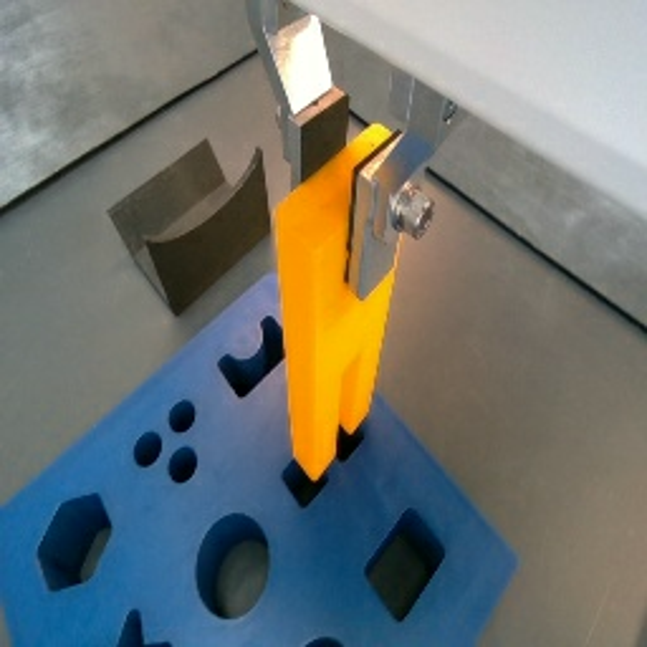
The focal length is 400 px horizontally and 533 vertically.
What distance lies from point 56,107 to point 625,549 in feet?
2.058

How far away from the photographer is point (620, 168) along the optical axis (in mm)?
61

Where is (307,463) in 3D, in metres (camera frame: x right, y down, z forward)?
(-0.005, 0.058, 0.222)

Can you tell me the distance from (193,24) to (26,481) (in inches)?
18.01

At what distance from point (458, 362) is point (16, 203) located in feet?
1.628

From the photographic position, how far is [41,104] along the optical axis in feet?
1.469

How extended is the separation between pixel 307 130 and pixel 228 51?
51.8 centimetres

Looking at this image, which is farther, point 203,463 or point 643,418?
point 643,418

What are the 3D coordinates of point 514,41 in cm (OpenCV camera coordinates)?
(3.2, -3.5, 6.4)

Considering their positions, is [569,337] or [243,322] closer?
[243,322]

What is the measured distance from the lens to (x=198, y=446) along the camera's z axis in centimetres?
25.9

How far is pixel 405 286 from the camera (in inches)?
14.81

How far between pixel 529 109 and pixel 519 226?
37.2cm

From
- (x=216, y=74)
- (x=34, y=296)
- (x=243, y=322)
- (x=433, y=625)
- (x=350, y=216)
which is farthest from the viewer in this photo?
(x=216, y=74)

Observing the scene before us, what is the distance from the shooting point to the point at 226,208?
349 mm

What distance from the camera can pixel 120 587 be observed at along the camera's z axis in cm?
22.2

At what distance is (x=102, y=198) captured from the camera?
44.8 centimetres

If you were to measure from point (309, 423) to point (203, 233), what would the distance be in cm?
20.5

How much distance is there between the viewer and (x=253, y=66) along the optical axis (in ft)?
1.849

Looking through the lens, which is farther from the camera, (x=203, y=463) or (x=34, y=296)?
(x=34, y=296)

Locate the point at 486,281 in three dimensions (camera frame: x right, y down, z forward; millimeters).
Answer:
(163, -32, 377)

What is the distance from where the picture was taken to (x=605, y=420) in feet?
1.020

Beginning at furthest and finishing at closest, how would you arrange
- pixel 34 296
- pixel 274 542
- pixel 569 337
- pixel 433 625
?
1. pixel 34 296
2. pixel 569 337
3. pixel 274 542
4. pixel 433 625
